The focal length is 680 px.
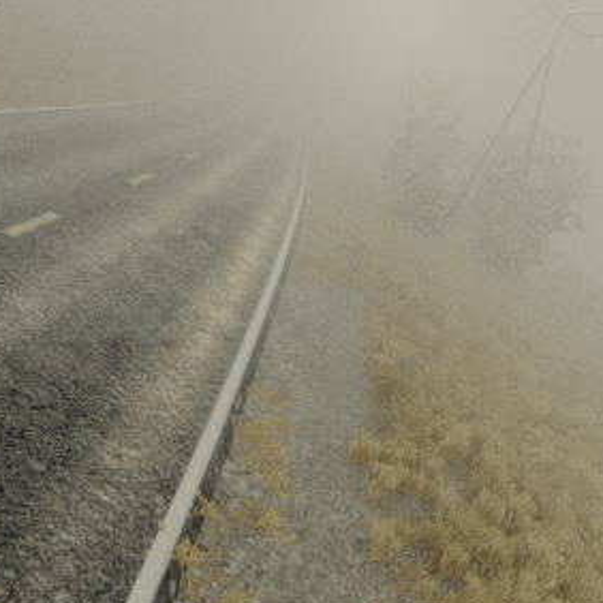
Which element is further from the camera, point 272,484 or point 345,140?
point 345,140

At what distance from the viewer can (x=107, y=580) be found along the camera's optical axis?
5733 mm

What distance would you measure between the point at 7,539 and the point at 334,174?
104ft

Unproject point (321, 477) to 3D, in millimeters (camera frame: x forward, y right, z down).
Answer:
(8522, 324, 2045)

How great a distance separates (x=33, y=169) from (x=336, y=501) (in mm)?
9197

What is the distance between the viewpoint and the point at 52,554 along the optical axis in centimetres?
573

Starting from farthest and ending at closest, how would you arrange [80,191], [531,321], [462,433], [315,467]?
[531,321], [80,191], [462,433], [315,467]

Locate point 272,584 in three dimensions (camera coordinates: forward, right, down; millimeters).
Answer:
(6588, -170, 2465)

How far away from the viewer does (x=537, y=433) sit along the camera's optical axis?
485 inches

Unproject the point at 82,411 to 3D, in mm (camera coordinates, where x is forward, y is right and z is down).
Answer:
(7483, -2027, 1018)

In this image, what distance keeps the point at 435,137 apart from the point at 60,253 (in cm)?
2634

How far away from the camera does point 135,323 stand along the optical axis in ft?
32.0

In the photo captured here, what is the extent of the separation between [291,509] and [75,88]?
22.0 metres

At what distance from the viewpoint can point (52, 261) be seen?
10390 mm

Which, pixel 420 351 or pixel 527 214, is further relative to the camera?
pixel 527 214

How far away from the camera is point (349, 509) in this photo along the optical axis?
813 centimetres

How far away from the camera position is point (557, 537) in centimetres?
909

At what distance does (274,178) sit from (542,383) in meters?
13.5

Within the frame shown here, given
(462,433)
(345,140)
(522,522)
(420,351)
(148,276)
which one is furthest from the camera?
(345,140)

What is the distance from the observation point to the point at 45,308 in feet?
29.7

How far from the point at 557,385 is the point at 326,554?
11.0 m

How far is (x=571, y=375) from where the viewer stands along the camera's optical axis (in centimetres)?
1730

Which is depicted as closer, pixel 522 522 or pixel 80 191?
pixel 522 522
